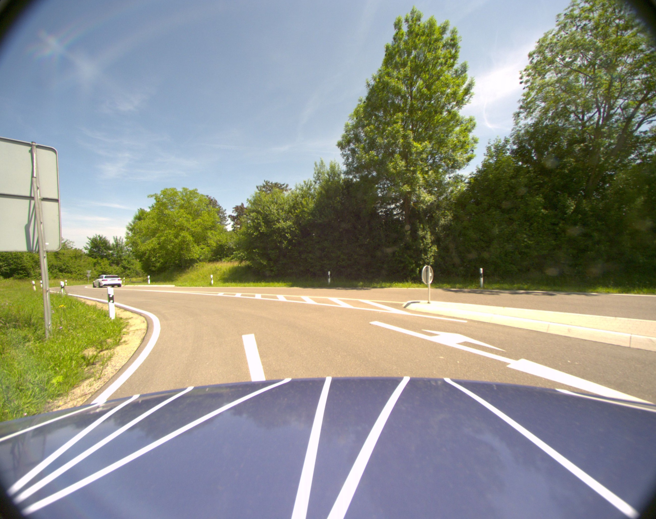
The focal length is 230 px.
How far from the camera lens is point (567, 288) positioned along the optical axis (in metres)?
11.5

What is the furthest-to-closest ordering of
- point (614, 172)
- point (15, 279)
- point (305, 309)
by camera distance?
point (15, 279)
point (614, 172)
point (305, 309)

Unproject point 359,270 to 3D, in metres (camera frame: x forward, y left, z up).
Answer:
(18.25, -2.41, -0.69)

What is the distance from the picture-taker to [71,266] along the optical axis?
162 feet

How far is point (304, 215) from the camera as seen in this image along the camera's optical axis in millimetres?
19725

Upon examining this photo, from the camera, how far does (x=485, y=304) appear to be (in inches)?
335

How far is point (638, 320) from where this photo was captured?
5.93m

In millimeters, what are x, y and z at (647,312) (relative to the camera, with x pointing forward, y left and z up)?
(6749, -9317, -1458)

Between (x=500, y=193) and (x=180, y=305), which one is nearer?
(x=180, y=305)

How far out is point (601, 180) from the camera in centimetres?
1240

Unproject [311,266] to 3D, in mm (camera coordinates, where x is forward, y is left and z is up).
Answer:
(19975, 1559, -375)

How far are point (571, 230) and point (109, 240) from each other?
88522 millimetres

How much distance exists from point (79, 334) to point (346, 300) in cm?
816

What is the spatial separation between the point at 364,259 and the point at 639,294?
12.9 meters

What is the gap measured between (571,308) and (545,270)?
6887 mm

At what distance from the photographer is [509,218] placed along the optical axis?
13.7 m

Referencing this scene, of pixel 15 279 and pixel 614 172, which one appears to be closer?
pixel 614 172

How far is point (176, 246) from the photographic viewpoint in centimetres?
2728

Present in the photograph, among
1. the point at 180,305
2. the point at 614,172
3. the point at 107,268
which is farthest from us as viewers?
the point at 107,268

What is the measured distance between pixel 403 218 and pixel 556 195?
9.43m

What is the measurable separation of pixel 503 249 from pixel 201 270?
97.8ft

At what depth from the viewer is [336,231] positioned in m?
19.6

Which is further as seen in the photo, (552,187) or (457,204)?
(457,204)
